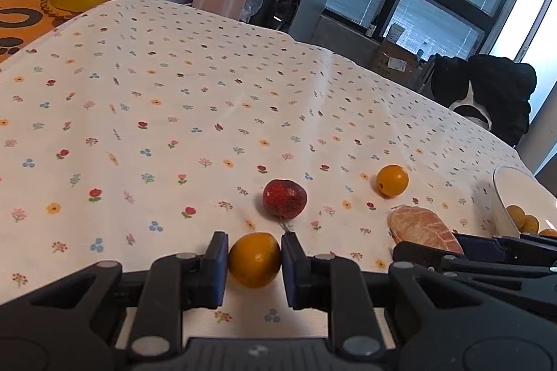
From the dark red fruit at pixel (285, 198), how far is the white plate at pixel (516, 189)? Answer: A string stretched from the dark red fruit at pixel (285, 198) to the white plate at pixel (516, 189) would measure 12.0 inches.
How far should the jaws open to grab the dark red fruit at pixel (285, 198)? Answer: The dark red fruit at pixel (285, 198) is roughly 1.0 inches across.
